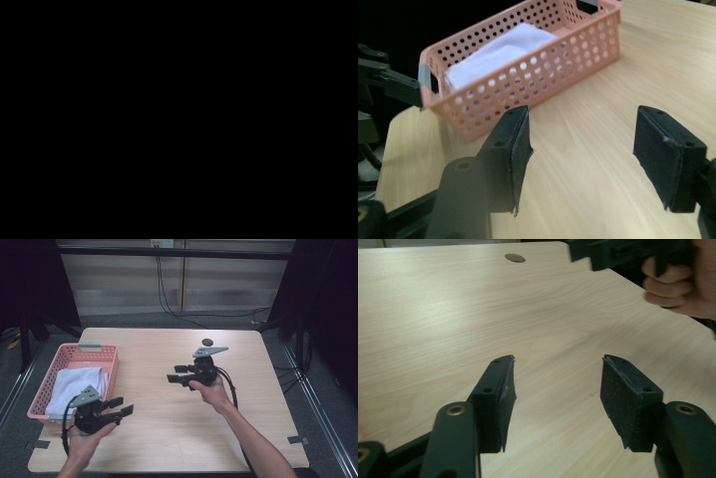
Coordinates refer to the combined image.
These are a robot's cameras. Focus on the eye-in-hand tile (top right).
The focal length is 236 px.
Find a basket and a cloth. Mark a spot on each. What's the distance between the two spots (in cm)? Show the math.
Basket: pixel (550, 71), depth ≈ 32.9 cm
Cloth: pixel (506, 49), depth ≈ 42.3 cm
Gap in the image plane ≈ 10.0 cm
Depth gap = 42.3 − 32.9 = 9.4 cm
Distance = √(gap in the image plane² + depth gap²) = √(10.0² + 9.4²) = 13.7 cm
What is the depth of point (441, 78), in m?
0.402
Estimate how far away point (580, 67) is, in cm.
34.9
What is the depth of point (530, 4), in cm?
46.1
